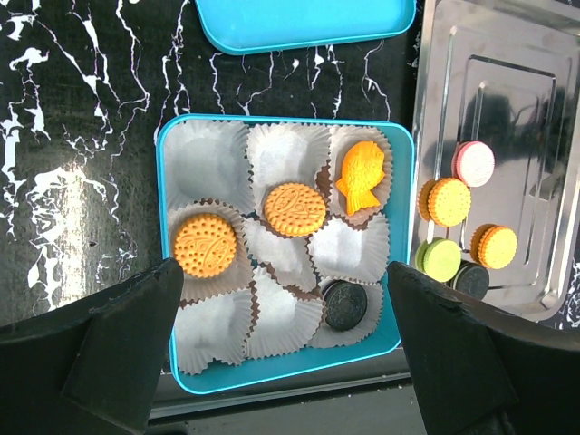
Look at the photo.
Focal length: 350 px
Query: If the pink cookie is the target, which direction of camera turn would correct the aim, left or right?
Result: Right
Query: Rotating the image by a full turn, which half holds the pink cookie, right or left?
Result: Right
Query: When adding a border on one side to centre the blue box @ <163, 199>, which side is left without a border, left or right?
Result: Right
